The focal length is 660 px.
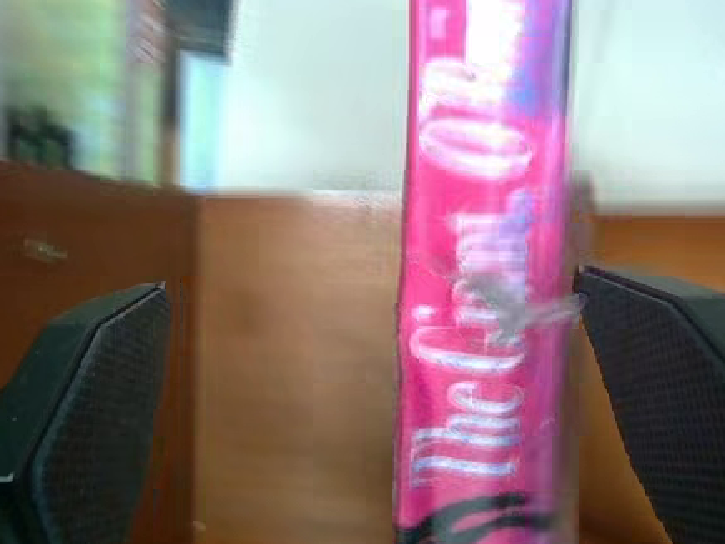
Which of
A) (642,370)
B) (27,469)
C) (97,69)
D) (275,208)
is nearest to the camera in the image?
(27,469)

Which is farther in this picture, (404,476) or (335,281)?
(335,281)

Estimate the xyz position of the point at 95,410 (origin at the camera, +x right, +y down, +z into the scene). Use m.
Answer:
(-0.031, 0.016, 0.073)

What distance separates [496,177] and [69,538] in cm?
7.2

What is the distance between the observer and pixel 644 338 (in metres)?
0.090

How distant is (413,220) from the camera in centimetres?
10.6

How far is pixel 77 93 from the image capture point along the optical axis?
0.217m

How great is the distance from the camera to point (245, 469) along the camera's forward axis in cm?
29.3

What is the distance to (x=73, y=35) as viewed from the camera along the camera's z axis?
0.700 feet

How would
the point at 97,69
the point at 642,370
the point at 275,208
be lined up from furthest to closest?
1. the point at 275,208
2. the point at 97,69
3. the point at 642,370

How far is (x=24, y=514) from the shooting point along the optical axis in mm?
60

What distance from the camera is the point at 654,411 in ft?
0.283

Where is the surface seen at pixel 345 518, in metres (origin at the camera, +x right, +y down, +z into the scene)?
(-0.008, 0.109, 0.293)

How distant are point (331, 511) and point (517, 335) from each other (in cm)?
22.2

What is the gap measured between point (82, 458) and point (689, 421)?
0.225ft

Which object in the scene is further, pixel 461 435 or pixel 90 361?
pixel 461 435

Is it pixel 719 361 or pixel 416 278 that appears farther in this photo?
pixel 416 278

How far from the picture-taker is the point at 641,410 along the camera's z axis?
9.0cm

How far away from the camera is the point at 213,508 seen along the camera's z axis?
0.296 meters

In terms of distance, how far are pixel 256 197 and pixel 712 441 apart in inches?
8.86

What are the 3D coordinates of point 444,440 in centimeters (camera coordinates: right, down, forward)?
(1.2, 2.5, 10.1)

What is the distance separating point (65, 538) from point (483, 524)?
0.060 metres
